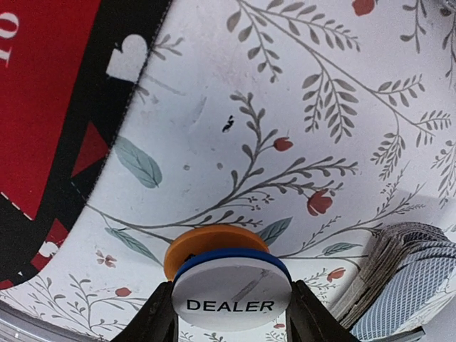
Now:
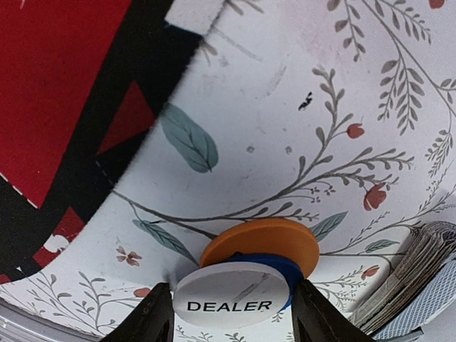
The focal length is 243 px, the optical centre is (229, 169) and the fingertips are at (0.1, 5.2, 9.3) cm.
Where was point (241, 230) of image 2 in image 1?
[191, 235]
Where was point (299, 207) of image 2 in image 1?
[241, 215]
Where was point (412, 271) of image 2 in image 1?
[375, 272]
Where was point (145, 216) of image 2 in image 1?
[114, 225]
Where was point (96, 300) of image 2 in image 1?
[86, 300]
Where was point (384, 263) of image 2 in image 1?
[350, 266]
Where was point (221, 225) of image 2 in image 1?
[175, 231]
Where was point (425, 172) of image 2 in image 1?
[374, 175]
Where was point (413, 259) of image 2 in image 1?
[375, 261]
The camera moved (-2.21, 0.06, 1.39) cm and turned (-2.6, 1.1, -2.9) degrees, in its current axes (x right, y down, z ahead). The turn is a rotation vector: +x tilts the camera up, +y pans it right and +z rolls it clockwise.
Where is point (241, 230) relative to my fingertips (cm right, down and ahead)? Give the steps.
Match in image 1: (191, 235)
Lens distortion: small
Corrected for the turn = (191, 235) rotated by (2.6, -1.1, 2.9) degrees = (184, 221)
Shift in x = 184 - 241 = -57 px
Pixels from centre = 184 - 229 = -45 px
Depth = (focal length * move right - pixels from centre * move ahead) / shift = (243 * (-2.21) - (-45) * 1.39) / (-57) = (-537.03 - (-62.55)) / (-57) = -474.48 / (-57) = 8.3 cm
Right of the camera = (x - centre x) * depth / focal length = (241 - 229) * 8.3 / 243 = 0.4 cm
Down from the camera = (y - centre y) * depth / focal length = (230 - 169) * 8.3 / 243 = 2.1 cm
From the fingertips = (right, down, depth) - fingertips = (0.4, 2.1, 8.3) - (0.1, 5.2, 9.3) = (0.3, -3.1, -1.0) cm
Between the fingers? no
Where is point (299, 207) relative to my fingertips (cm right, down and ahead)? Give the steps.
Match in image 1: (241, 215)
Lens distortion: small
Corrected for the turn = (241, 215) rotated by (2.6, -1.1, 2.9) degrees = (234, 204)
Shift in x = 234 - 299 = -65 px
Pixels from centre = 234 - 229 = 5 px
Depth = (focal length * move right - pixels from centre * move ahead) / shift = (243 * (-2.21) - 5 * 1.39) / (-65) = (-537.03 - 6.95) / (-65) = -543.98 / (-65) = 8.4 cm
Right of the camera = (x - centre x) * depth / focal length = (299 - 229) * 8.4 / 243 = 2.4 cm
Down from the camera = (y - centre y) * depth / focal length = (207 - 169) * 8.4 / 243 = 1.3 cm
From the fingertips = (right, down, depth) - fingertips = (2.4, 1.3, 8.4) - (0.1, 5.2, 9.3) = (2.3, -3.9, -0.9) cm
Between the fingers? no
